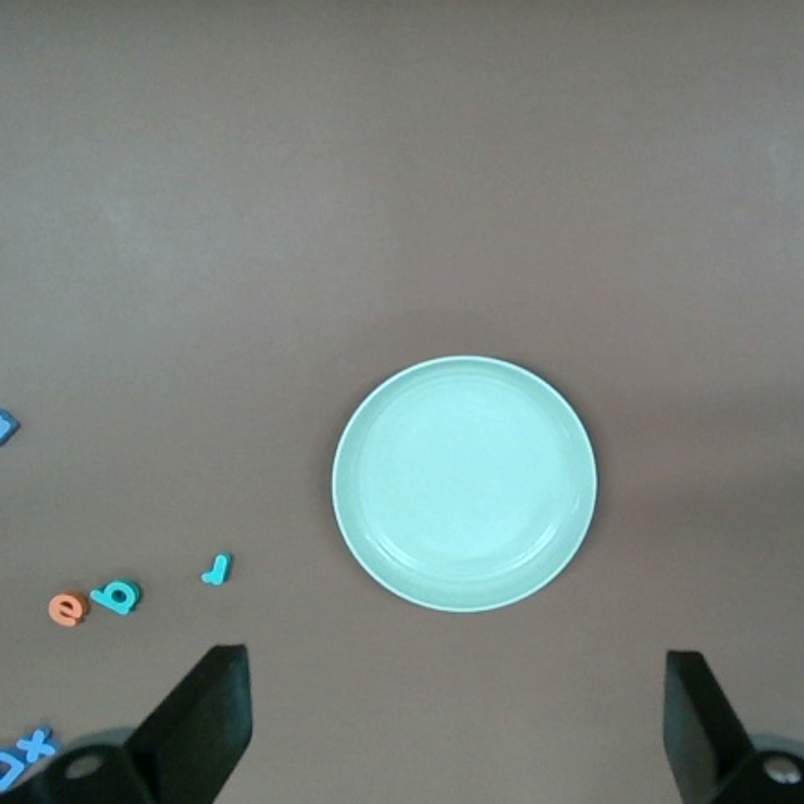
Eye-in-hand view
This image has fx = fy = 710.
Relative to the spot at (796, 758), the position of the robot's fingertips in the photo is higher.
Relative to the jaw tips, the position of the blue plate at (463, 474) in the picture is higher.
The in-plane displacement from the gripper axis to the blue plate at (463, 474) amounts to 0.9 inches left and 1.4 inches down.
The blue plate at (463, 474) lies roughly 15.3 inches from the fingertips.
